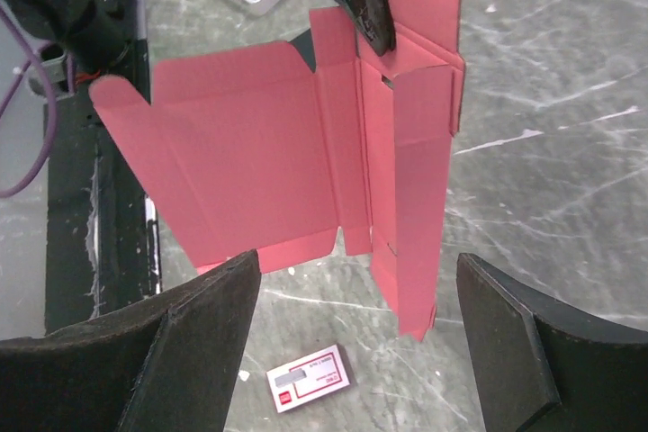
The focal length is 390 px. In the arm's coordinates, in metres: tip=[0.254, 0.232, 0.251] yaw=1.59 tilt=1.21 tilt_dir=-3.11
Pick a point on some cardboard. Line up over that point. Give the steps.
Cardboard: at (280, 153)
Spot straight below the gripper: (379, 316)
Gap right in the image ~ -0.050 m
Gap up in the image ~ 0.074 m
Image right, in the arm's axes = (cos(yaw), sin(yaw)) = (cos(1.59), sin(1.59)) = (-0.019, 1.000)
Image up, in the arm's axes = (-sin(yaw), cos(yaw)) = (-1.000, -0.019)
Move = gap right * image right + gap up * image up = -0.050 * (-0.019, 1.000) + 0.074 * (-1.000, -0.019) = (-0.073, -0.051) m
New position = tip + move = (0.254, 0.232) + (-0.073, -0.051) = (0.181, 0.181) m
Distance to move = sqrt((-0.073)**2 + (-0.051)**2) = 0.089 m
Lined up before the move (within 0.02 m)? 0.089 >= 0.02, so no
